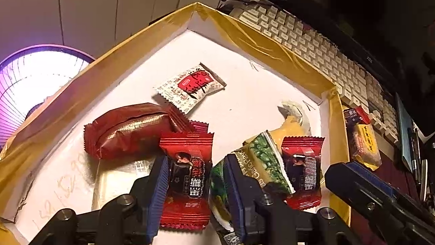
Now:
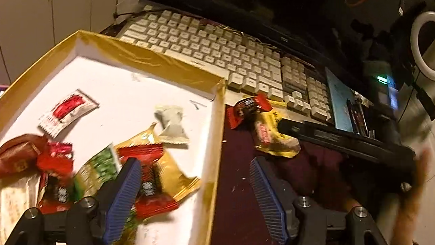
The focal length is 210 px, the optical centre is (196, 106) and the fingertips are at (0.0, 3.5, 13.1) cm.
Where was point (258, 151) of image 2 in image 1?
[356, 159]
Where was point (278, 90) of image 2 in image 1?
[365, 106]
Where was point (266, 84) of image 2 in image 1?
[357, 98]
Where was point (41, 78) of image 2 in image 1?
[150, 46]
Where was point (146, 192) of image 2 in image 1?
[306, 186]
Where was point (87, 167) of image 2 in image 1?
[240, 155]
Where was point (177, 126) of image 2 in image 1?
[307, 124]
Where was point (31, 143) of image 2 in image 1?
[169, 116]
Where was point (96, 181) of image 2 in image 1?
[265, 172]
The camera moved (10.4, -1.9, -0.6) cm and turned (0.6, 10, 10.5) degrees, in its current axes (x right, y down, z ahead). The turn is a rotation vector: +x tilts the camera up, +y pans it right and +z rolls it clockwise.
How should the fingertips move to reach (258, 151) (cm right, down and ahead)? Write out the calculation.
In image 1: (356, 159)
Lens distortion: too large to triangulate
Estimated depth ≈ 26.4 cm
Right of the camera ≈ 8.2 cm
Down from the camera ≈ 5.9 cm
From the fingertips = (right, down, depth) - fingertips = (8.2, 5.9, 26.4) - (0.0, 3.5, 13.1) = (8.2, 2.4, 13.3) cm
Between the fingers? no
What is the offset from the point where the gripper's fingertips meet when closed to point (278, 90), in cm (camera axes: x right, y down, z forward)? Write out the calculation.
In image 1: (365, 106)
Lens distortion: too large to triangulate
Estimated depth ≈ 33.2 cm
Right of the camera ≈ 13.8 cm
Down from the camera ≈ -2.6 cm
From the fingertips = (right, down, depth) - fingertips = (13.8, -2.6, 33.2) - (0.0, 3.5, 13.1) = (13.8, -6.1, 20.1) cm
Between the fingers? no
